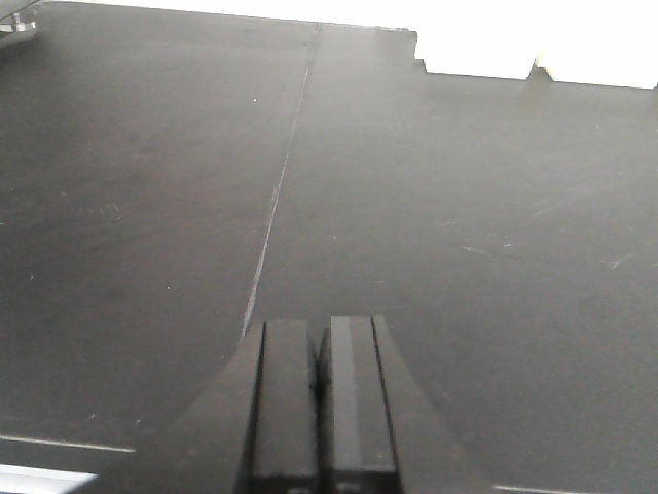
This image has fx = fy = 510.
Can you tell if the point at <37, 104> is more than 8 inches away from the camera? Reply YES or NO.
YES.
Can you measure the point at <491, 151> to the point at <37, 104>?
17.9 inches.
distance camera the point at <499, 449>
9.6 inches.
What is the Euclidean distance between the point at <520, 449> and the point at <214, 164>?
12.5 inches.
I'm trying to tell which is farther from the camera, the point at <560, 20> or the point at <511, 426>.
The point at <560, 20>.
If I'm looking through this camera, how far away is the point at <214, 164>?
17.4 inches.
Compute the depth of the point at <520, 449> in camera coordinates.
9.6 inches.
